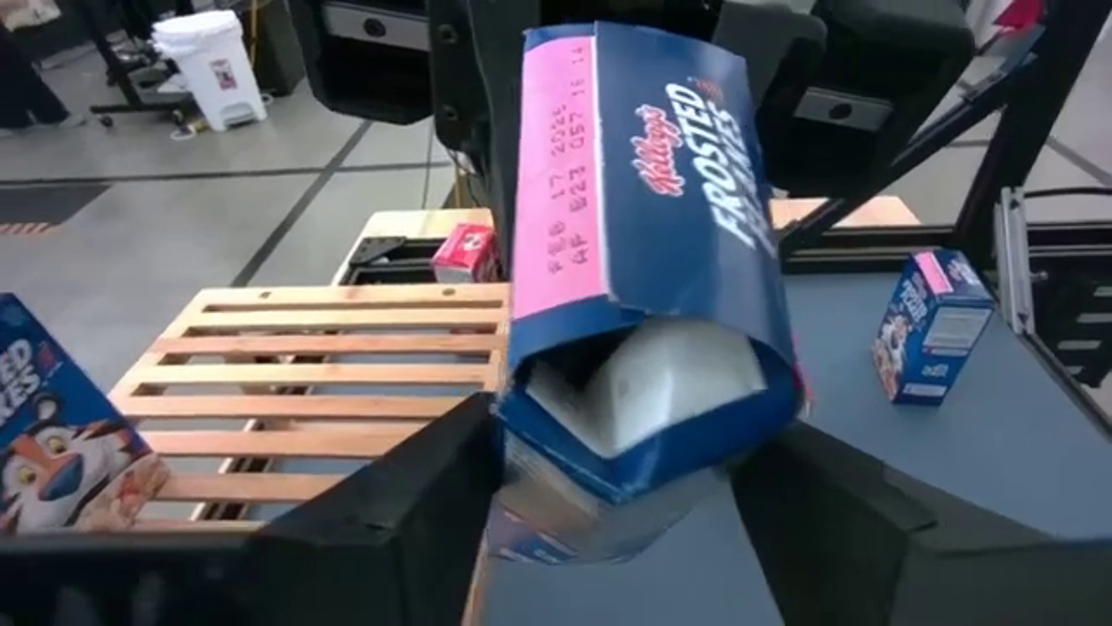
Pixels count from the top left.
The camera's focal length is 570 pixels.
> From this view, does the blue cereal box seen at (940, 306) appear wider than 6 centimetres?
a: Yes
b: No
a
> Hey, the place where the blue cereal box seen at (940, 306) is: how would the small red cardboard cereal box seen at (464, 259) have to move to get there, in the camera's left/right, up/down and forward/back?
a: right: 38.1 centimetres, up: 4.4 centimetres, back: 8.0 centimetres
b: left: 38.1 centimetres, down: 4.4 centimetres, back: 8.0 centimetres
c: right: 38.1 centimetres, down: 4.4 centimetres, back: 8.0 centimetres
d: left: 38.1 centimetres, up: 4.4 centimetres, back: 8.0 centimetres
c
